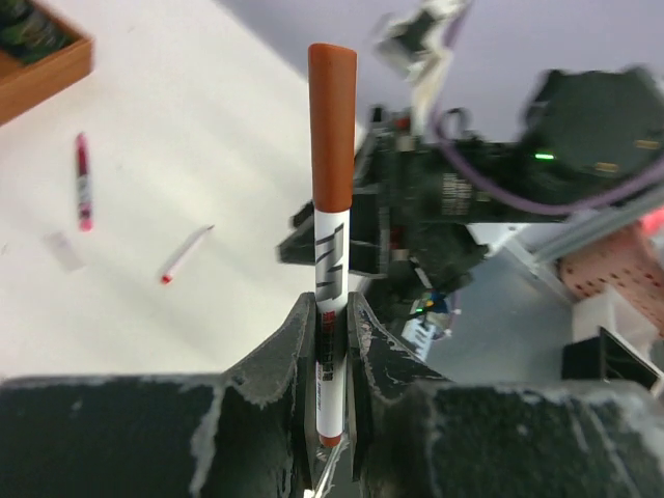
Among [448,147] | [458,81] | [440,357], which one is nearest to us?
[448,147]

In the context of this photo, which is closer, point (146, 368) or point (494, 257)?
point (146, 368)

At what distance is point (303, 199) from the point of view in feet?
1.85

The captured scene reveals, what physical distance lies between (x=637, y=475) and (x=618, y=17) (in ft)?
2.25

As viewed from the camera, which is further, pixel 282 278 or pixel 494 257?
pixel 494 257

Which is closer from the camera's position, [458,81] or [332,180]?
[332,180]

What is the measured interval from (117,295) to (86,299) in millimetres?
26

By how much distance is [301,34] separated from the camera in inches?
28.20

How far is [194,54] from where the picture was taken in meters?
0.58

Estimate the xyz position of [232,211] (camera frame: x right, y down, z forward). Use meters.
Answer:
(-0.129, -0.046, 0.495)

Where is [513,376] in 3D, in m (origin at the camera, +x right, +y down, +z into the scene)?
(0.267, 0.196, 0.616)

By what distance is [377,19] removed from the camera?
0.65 meters

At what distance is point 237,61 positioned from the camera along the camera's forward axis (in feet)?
2.04

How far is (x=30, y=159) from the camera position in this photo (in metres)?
0.40

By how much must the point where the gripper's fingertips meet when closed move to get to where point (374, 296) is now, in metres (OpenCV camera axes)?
(0.049, 0.044, 0.387)

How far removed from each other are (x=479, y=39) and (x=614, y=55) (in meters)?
0.18

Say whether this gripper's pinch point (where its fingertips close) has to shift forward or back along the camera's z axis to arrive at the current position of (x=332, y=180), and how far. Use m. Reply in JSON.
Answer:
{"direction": "back", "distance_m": 0.041}

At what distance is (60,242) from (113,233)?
4.6cm

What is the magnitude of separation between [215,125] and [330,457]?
43.1 centimetres

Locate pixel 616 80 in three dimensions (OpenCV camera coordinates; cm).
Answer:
(13.5, -8.1, 19.4)

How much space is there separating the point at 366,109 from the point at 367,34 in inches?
5.10

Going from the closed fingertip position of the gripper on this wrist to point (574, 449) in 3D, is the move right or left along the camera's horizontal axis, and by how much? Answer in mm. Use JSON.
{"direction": "right", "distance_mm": 20}

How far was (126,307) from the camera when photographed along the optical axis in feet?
1.26

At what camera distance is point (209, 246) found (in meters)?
0.46

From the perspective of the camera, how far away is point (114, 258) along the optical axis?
399 mm

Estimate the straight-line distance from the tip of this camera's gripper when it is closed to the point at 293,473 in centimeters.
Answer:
8.2

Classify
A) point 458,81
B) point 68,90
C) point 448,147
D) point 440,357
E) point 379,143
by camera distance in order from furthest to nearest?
point 458,81, point 440,357, point 68,90, point 448,147, point 379,143
